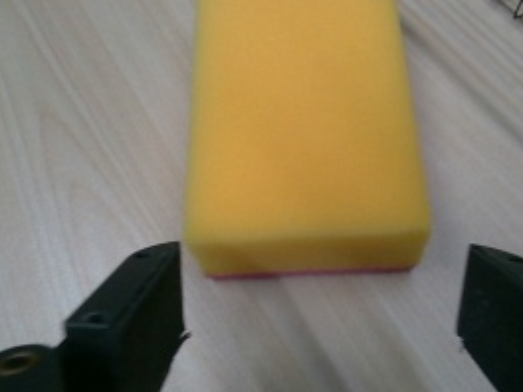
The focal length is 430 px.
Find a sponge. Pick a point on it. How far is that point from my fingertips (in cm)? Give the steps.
Where the fingertips would meet: pixel (312, 262), depth ≈ 11.2 cm
Sponge: pixel (306, 127), depth ≈ 13.2 cm
Forward = object depth - fingertip depth = 13.2 - 11.2 = 2.0 cm
Right of the fingertips ≈ 0.0 cm
Down from the fingertips ≈ -4.0 cm
Total distance = √(forward² + right² + down²) = √(2.0² + 0.0² + (-4.0)²) = 4.5 cm
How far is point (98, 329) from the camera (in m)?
0.063
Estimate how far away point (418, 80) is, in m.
0.166
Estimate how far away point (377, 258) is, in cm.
13.2
